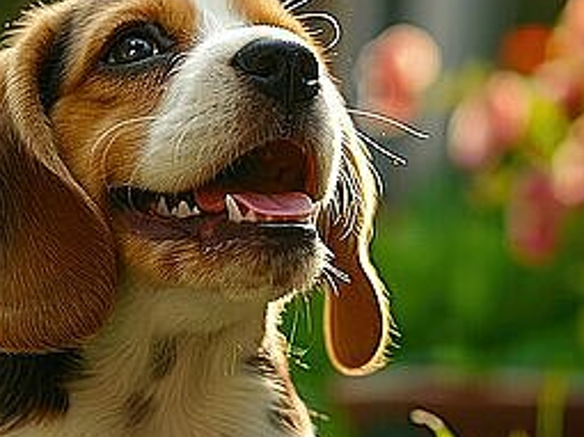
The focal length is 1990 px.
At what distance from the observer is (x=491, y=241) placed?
4813 millimetres

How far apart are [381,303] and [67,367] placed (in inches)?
12.3

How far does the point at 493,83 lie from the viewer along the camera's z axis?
4276mm

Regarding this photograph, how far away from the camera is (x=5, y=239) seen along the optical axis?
167 cm

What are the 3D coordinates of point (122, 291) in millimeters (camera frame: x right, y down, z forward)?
(-145, 63, 1706)

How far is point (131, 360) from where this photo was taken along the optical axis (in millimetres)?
1726

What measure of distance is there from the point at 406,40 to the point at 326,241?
1941 millimetres

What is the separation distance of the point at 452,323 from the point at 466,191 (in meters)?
0.68

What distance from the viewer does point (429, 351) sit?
4.56m

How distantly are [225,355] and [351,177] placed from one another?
7.9 inches

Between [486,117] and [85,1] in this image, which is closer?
[85,1]

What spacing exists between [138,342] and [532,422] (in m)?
2.07

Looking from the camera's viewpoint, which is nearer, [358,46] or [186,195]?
[186,195]

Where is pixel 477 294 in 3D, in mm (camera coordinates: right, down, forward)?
(432, 176, 4631)

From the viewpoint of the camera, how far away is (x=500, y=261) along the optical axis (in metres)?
4.72

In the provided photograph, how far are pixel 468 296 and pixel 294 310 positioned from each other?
8.79 feet

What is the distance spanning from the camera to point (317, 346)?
261 centimetres

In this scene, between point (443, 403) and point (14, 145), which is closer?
point (14, 145)

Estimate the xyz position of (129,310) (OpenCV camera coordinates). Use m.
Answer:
(-0.14, 0.08, 1.72)

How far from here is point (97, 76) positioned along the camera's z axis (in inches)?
67.4

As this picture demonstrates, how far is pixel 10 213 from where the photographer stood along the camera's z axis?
1677 mm
